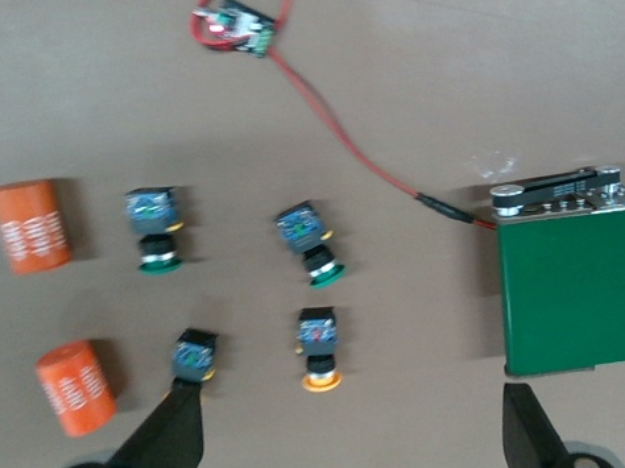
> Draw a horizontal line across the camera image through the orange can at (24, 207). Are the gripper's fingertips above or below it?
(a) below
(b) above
a
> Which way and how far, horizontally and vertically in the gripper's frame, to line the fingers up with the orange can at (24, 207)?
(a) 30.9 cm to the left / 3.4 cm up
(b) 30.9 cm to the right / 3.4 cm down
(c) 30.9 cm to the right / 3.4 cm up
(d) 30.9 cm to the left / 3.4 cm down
a
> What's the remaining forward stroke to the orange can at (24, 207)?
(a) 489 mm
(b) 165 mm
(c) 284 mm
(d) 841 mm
c
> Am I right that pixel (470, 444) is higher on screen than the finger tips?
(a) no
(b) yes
a
